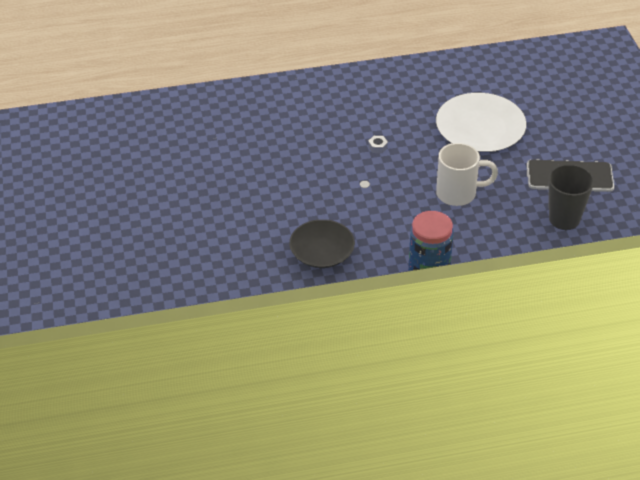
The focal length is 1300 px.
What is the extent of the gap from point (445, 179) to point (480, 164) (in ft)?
0.23

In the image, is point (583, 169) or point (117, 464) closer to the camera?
point (117, 464)

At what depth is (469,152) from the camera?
2.40 metres

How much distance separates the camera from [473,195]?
241.2cm

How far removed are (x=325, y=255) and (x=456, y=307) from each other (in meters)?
0.74

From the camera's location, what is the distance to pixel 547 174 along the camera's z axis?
2454 mm

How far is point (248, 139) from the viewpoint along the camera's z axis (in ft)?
8.35

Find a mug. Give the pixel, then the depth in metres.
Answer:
(460, 174), 2.352 metres

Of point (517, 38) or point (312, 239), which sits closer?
point (312, 239)

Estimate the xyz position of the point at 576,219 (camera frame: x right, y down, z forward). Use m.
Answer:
(0.464, -0.037, 2.342)

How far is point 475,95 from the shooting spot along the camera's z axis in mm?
2605

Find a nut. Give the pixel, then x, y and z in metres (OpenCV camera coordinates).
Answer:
(380, 145), at (0.117, -0.183, 2.503)

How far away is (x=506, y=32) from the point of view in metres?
4.27

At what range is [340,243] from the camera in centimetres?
233.3

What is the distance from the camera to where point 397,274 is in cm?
155.7

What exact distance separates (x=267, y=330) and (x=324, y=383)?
0.458ft

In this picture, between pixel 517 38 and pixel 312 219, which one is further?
pixel 517 38

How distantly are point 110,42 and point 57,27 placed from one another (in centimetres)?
20.5

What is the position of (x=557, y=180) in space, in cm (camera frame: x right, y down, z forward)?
(43.1, -10.8, 235.1)
